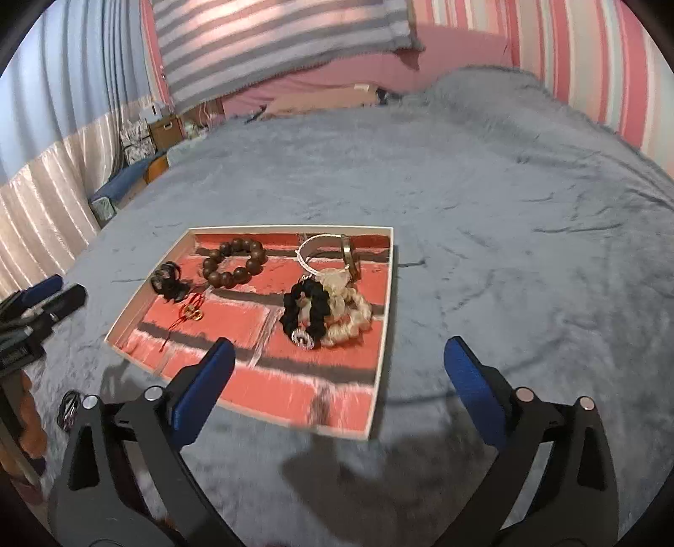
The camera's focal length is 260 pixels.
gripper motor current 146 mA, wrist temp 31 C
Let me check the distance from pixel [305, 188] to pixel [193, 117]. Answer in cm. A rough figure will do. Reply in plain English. Close to 180 cm.
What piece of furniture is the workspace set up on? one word Bed
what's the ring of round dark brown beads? It's a beaded bracelet.
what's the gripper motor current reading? 146 mA
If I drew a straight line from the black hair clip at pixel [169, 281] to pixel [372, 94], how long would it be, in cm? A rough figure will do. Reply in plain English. Close to 145 cm.
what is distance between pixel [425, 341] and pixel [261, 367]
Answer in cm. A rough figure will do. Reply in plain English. Straight line: 16 cm.
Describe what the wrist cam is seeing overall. A shallow box with a red brick-pattern inside sits on a bed with a grey cover, holding a beaded bracelet, hair ties and other small accessories. Dark gripper fingers with blue pads are in the foreground. Striped fabric and a pale curtain are in the background.
